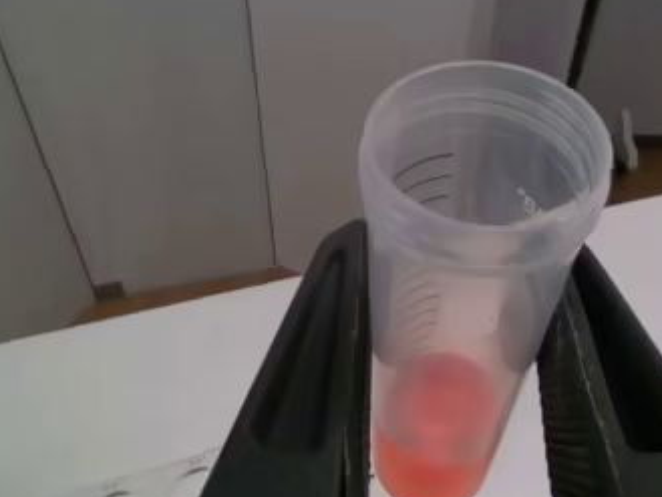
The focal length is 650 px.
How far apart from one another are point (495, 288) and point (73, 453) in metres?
0.369

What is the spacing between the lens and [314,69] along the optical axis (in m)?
1.142

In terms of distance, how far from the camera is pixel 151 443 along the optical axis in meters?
0.395

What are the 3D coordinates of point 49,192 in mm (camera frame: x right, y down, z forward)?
(-526, -104, 1271)

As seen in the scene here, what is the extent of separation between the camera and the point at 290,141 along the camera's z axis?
4.173 feet

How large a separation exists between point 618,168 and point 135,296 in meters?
1.304

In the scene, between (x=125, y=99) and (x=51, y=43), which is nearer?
(x=51, y=43)

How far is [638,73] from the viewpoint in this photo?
1677mm

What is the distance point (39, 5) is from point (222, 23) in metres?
0.279

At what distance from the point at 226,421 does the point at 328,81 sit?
0.839m

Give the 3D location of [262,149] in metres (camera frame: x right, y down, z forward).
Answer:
(-0.132, -0.194, 1.315)

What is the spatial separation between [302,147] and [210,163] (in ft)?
0.620

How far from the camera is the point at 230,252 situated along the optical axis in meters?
1.457

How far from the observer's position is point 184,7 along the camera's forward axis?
1.105 metres

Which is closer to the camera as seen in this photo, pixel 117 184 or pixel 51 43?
pixel 51 43

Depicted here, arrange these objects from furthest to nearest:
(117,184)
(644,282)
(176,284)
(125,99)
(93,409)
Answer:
(176,284) → (117,184) → (125,99) → (644,282) → (93,409)

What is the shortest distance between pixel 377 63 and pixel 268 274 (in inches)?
23.66

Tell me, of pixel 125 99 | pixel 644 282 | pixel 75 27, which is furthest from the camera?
pixel 125 99

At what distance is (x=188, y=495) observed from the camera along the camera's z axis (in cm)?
29.5

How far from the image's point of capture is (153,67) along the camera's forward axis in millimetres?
1161

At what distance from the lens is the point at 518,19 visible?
45.97 inches

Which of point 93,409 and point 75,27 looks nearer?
point 93,409

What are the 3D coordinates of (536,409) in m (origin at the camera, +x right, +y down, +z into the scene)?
(0.130, 0.102, 0.400)
